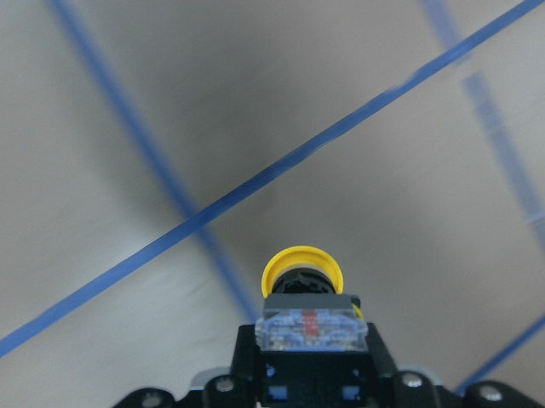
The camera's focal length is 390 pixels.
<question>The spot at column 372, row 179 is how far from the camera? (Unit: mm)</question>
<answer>approx. 351 mm</answer>
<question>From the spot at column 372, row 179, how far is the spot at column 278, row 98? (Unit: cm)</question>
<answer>approx. 10.9 cm</answer>
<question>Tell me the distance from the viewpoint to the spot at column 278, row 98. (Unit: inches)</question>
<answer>approx. 12.9 in</answer>
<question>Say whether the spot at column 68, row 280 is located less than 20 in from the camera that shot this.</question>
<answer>yes</answer>
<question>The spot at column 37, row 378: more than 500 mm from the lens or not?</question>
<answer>no</answer>
